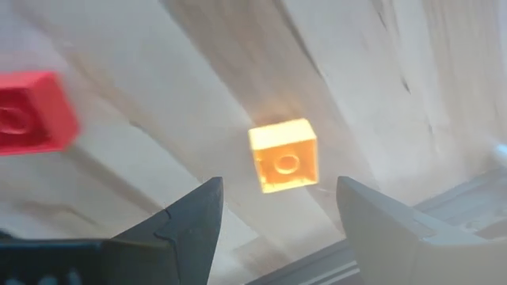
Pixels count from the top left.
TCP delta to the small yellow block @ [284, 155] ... 3mm right, then 3mm up, then 27mm forward
